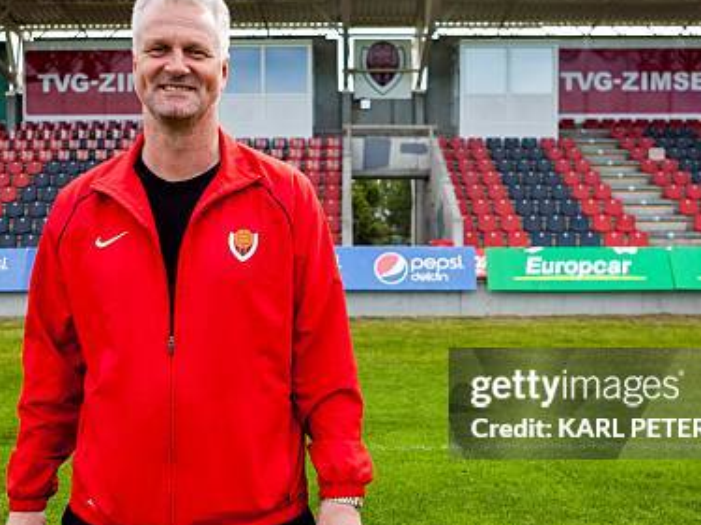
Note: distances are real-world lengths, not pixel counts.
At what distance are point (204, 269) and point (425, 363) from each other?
9183 millimetres

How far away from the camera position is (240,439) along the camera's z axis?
1988 mm

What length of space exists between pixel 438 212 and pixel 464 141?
287 cm

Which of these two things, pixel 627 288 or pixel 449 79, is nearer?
pixel 627 288

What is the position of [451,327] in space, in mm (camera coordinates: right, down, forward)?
(1665, 1081, 14415)

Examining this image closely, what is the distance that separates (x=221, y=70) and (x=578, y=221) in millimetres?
20774

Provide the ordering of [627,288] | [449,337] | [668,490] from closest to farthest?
[668,490] → [449,337] → [627,288]

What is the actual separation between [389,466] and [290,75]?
20939mm

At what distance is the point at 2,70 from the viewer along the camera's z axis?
82.9ft

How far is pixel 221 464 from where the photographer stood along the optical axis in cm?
199

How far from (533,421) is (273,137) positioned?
63.6 ft

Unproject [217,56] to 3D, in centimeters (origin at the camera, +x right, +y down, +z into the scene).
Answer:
(-31, -47, 202)

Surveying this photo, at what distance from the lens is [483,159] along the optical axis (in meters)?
24.8

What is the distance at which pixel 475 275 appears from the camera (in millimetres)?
16370

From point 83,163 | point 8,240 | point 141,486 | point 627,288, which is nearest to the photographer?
point 141,486

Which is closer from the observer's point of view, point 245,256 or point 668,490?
point 245,256

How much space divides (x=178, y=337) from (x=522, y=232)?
19.3 m

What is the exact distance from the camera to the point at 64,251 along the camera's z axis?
6.78 ft

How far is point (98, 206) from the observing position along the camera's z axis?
6.74 ft

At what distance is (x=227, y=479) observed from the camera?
200 cm

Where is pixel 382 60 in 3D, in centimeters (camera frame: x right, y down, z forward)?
(95, -605, 2631)

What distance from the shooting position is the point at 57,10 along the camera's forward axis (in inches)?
984
